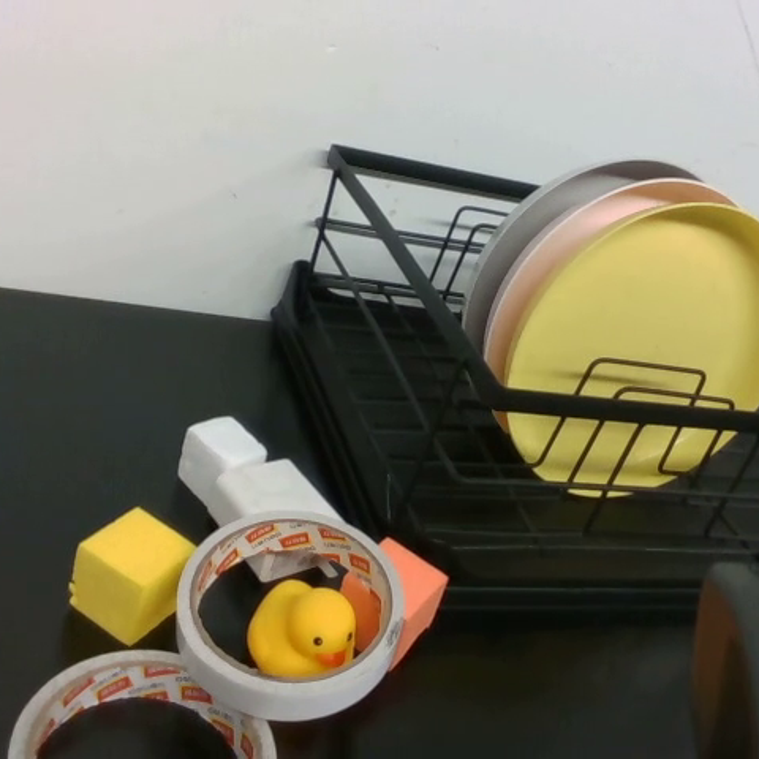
Input: If I tell someone standing where the camera is to look left of the orange block seen at 422,581 to find the tape roll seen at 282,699, is that correct advice?
Output: Yes
Input: After swapping the positions of the orange block seen at 422,581 and the tape roll in an editor, which side of the tape roll is the orange block seen at 422,581 on, right or left?
Output: Left
Input: Suppose a haze effect is added that grows stronger toward the bottom of the picture; which of the orange block seen at 422,581 or the tape roll looks hazier?
Output: The tape roll
Input: Would tapping the plate seen at 682,288 from the right move it closer to the middle of the image?
Output: Yes
Input: To drag the plate seen at 682,288 away from the centre of the photo, which way should it be pulled, left or right?
Output: Right
